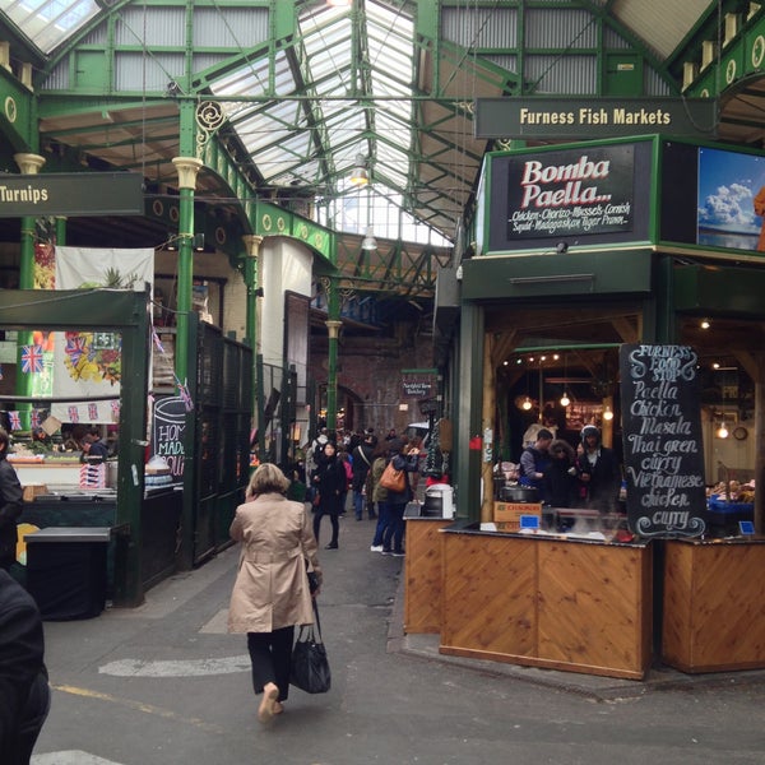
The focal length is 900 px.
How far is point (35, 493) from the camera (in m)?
10.320
